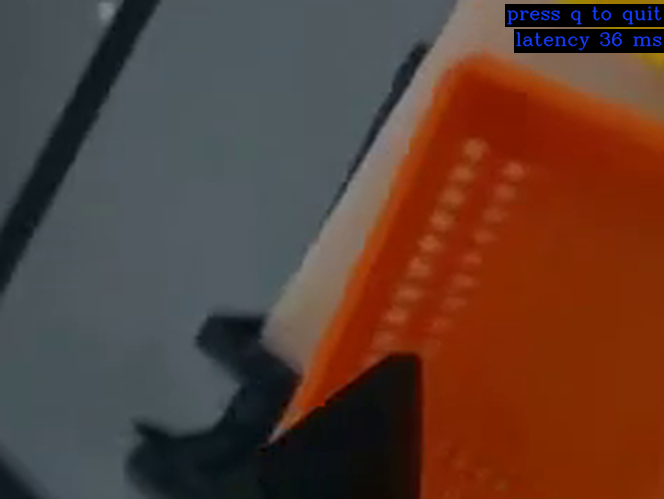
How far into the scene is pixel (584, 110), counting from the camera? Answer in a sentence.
The distance between the lens and pixel (584, 110) is 19.9 centimetres.
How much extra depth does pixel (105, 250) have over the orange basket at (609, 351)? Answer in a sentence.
Measured from the camera, pixel (105, 250) sits behind the orange basket at (609, 351) by 128.6 centimetres.
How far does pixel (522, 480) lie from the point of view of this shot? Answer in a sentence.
The depth of pixel (522, 480) is 26.7 centimetres.
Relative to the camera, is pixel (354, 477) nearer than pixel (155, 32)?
yes
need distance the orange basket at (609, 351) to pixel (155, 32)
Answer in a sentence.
From the orange basket at (609, 351) to pixel (155, 32) it is 136.8 centimetres.
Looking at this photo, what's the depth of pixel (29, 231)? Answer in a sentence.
The camera depth at pixel (29, 231) is 162.6 centimetres.
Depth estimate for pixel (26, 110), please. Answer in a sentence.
The range from the camera to pixel (26, 110) is 164.1 centimetres.
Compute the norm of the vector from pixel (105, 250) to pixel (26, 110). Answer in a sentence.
In the real scene, pixel (105, 250) and pixel (26, 110) are separated by 29.7 centimetres, point to point.
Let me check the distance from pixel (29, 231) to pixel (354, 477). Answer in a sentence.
Going straight from pixel (29, 231) to pixel (354, 477) covers 163.1 centimetres.
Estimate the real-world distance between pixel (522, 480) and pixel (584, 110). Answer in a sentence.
The estimated distance from pixel (584, 110) to pixel (522, 480) is 12.2 centimetres.
